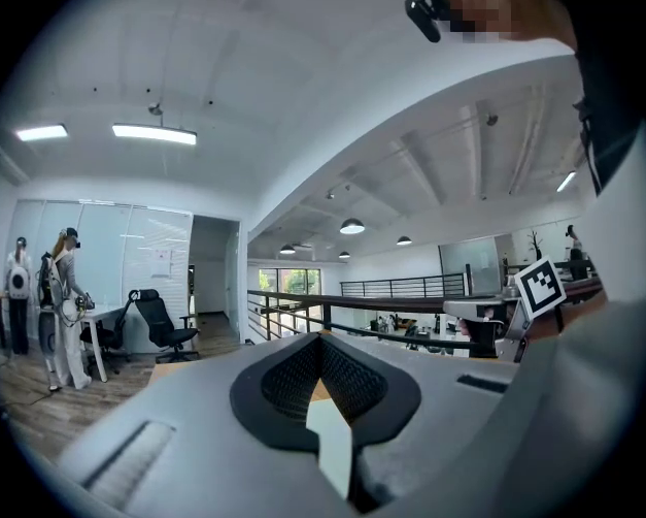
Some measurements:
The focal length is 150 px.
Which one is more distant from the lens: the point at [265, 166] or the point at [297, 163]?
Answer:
the point at [265, 166]
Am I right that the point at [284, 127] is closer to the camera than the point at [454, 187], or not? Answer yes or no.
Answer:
yes
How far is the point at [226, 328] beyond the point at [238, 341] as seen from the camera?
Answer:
66 cm
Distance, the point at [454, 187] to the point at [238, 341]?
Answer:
691 cm
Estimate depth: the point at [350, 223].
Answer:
301 cm
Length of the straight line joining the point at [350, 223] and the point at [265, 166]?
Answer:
198 cm
